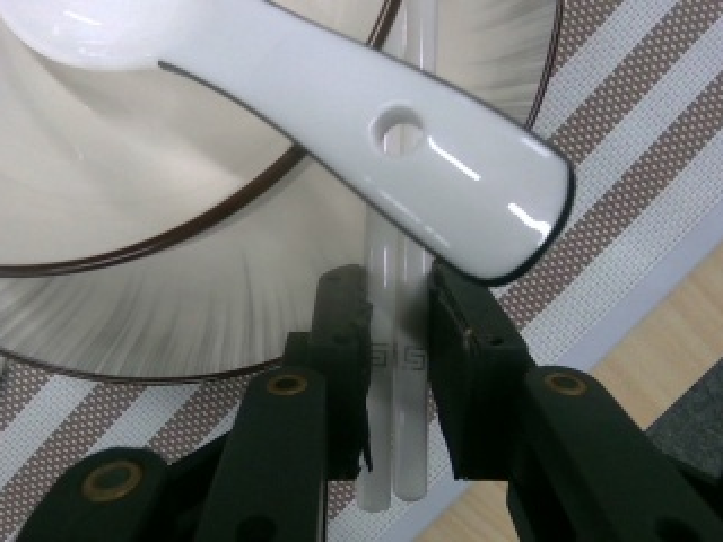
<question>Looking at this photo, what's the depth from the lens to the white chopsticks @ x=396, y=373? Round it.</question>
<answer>The white chopsticks @ x=396, y=373 sit about 9 cm away.</answer>
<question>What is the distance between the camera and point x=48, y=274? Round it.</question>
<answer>Looks like 7 cm.</answer>
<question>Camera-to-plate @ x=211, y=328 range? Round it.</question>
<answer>Roughly 12 cm.</answer>
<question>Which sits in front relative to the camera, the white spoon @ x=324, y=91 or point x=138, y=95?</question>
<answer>The white spoon @ x=324, y=91.</answer>
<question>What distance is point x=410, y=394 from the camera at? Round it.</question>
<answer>9 cm.</answer>
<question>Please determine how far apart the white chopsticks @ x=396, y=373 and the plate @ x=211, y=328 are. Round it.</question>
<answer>Roughly 5 cm.</answer>
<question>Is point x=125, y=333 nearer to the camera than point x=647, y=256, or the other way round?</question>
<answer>Point x=125, y=333 is nearer the lens.</answer>
